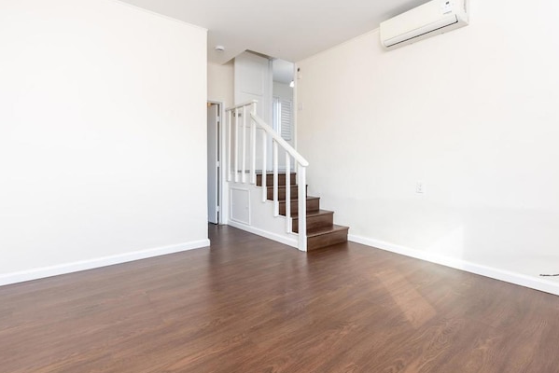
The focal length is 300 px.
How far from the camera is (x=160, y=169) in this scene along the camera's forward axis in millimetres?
3303

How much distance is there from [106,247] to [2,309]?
0.99 m

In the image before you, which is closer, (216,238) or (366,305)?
(366,305)

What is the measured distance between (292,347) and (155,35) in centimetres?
328

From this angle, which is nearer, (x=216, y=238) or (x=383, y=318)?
(x=383, y=318)

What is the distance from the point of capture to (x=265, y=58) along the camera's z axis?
5.28 metres

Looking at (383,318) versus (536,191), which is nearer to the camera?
(383,318)

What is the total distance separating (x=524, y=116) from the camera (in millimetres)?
2520

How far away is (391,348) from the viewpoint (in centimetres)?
166

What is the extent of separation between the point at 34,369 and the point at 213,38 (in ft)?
12.2

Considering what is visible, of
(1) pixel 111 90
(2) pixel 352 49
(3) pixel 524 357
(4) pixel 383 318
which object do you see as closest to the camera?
(3) pixel 524 357

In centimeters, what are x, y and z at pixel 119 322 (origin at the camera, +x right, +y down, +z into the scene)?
(-104, 88, 190)

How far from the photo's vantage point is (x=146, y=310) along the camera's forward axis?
207 centimetres

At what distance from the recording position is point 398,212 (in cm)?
350

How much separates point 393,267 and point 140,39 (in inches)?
138

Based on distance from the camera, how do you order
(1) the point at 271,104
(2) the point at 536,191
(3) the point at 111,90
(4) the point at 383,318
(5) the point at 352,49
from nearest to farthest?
1. (4) the point at 383,318
2. (2) the point at 536,191
3. (3) the point at 111,90
4. (5) the point at 352,49
5. (1) the point at 271,104

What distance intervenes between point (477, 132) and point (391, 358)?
2243mm

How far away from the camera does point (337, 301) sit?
2.22m

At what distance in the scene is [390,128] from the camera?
3.53 meters

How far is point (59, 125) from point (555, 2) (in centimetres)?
424

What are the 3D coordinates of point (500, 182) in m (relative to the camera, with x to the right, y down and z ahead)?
(1.95, -0.04, 2.68)

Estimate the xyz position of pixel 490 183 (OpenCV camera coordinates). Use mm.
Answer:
(1906, -28, 2739)

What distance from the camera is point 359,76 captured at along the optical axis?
383cm
